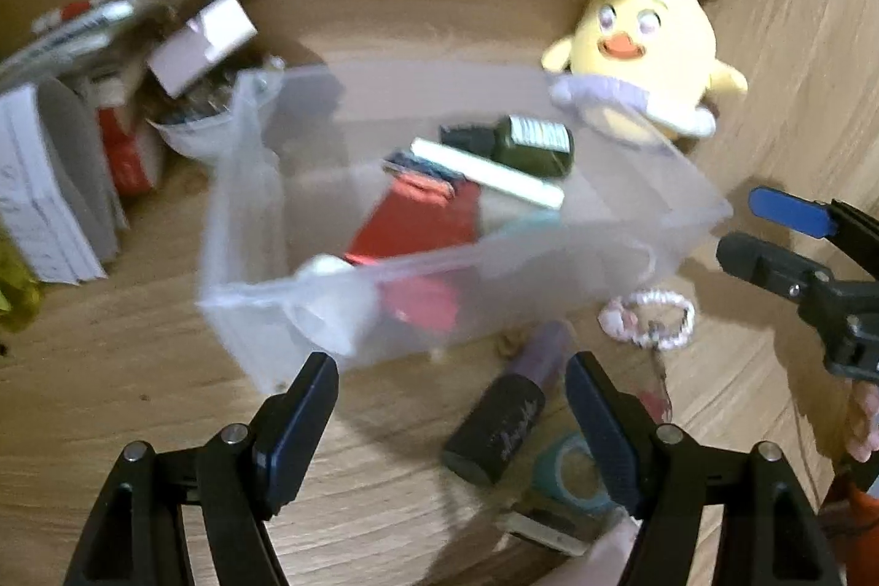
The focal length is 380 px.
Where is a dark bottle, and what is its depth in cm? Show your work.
Pixel: (536, 147)
Edges: (439, 131), (573, 154)
Size in the image = √((573 − 439)² + (154 − 131)²) = 136 px
True size ≈ 9.5 cm
Depth = focal length × true size / size in the image = 380 × 9.5 / 136 = 26.5 cm
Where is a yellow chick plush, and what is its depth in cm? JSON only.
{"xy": [642, 47], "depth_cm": 26.5}
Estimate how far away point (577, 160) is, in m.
0.305
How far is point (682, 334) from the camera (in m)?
0.204
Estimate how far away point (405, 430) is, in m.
0.150
